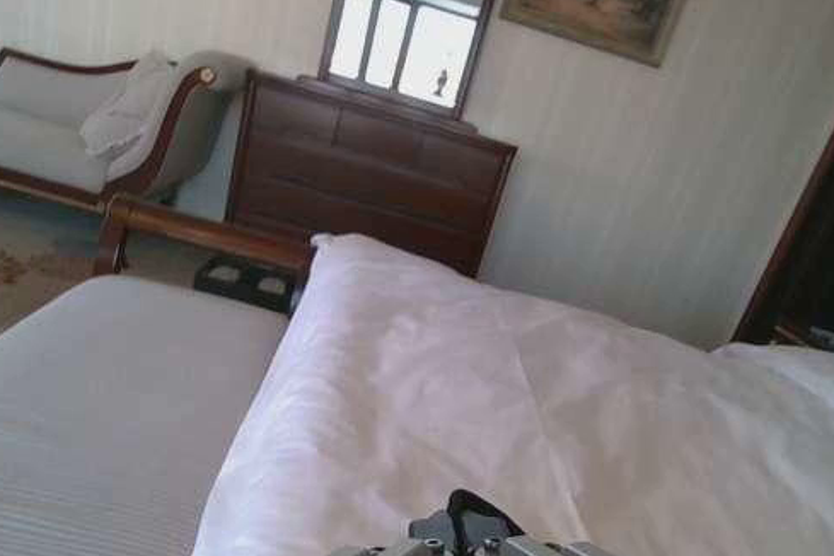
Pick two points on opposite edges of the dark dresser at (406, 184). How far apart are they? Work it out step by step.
True size: about 112.0 cm
Opposite edges: (240, 143), (496, 207)
Apparent size = sqrt((496 - 240)^2 + (207 - 143)^2) = 264 px
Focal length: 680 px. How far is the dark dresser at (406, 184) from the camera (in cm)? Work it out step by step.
Distance = focal length * true size / apparent size = 680 * 112.0 / 264 = 288.5 cm
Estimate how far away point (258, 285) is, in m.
2.854
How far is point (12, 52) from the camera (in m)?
3.010
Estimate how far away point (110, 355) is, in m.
1.097
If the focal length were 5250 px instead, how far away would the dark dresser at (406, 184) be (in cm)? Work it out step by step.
Distance = focal length * true size / apparent size = 5250 * 112.0 / 264 = 2227.3 cm
